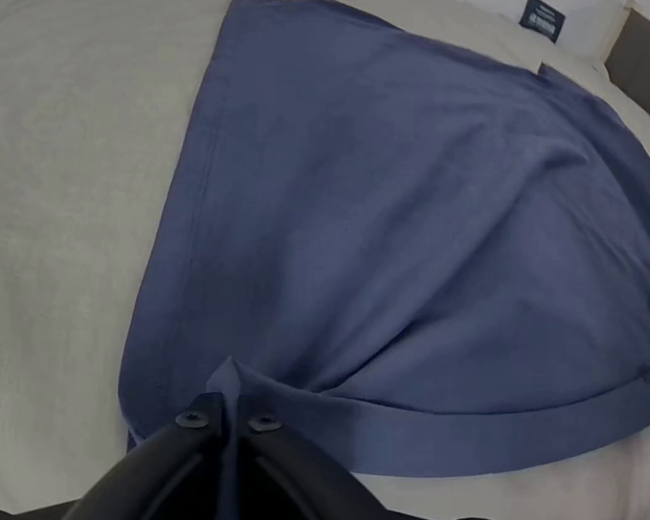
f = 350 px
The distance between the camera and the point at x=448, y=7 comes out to 0.625 meters.
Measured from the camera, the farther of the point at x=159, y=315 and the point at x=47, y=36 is the point at x=47, y=36.
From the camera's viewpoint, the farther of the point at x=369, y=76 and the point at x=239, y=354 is the point at x=369, y=76.
